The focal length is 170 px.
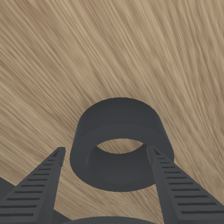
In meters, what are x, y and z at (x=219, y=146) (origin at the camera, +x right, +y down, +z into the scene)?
(0.147, 0.047, 0.235)

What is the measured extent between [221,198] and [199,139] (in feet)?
0.559

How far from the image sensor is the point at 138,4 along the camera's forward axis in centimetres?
14.1

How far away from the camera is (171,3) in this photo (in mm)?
141

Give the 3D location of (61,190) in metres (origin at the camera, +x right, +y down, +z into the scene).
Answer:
(-0.092, 0.145, 0.299)

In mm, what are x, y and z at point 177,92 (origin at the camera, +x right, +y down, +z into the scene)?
(71, -21, 187)

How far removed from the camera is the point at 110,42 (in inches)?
6.18

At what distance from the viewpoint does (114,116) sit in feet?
0.527

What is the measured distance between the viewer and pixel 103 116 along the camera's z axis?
6.49 inches

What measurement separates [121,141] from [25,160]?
150 millimetres

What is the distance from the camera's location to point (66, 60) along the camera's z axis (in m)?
0.165

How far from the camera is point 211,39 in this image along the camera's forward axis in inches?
6.20

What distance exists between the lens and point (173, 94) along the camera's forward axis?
0.189 meters

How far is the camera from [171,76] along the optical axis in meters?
0.176
